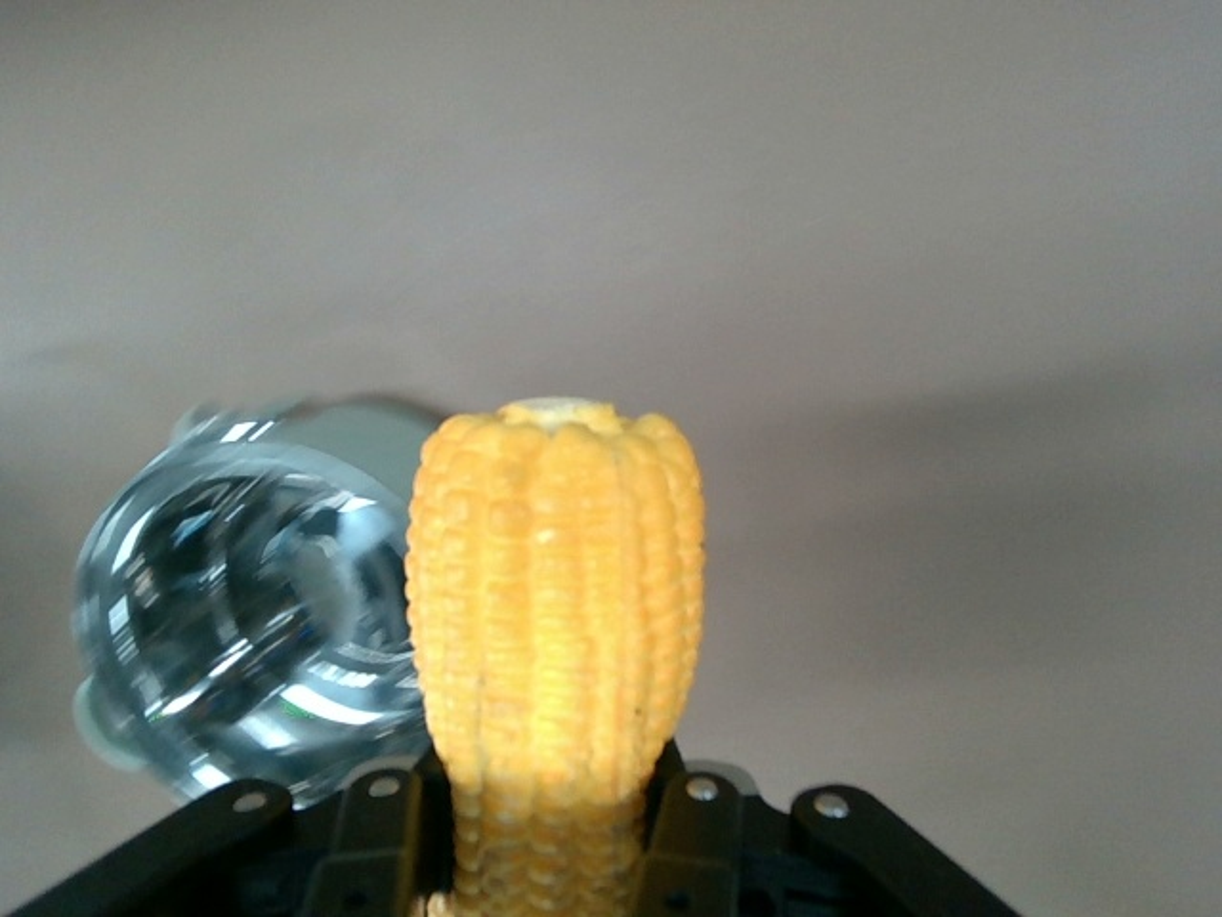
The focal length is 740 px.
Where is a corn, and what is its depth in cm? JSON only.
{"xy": [558, 511], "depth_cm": 11.1}
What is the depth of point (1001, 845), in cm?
49.7
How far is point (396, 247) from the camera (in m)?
0.47
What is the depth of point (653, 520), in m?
0.12
